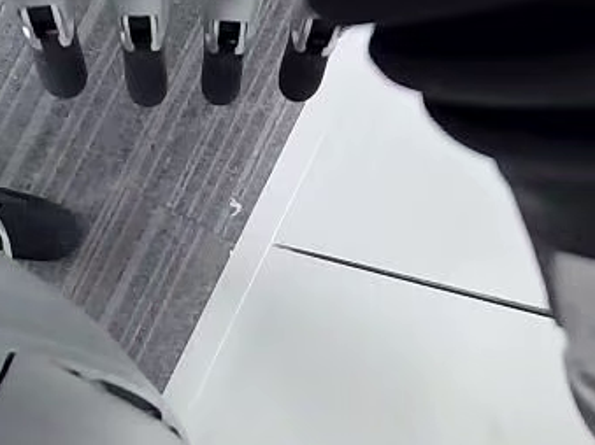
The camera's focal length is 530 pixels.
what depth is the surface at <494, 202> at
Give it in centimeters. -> ~32.3 cm
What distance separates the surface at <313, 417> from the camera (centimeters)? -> ~38.5 cm
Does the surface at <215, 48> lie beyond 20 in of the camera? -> No
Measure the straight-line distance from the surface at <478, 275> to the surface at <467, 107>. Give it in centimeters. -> ~24.5 cm
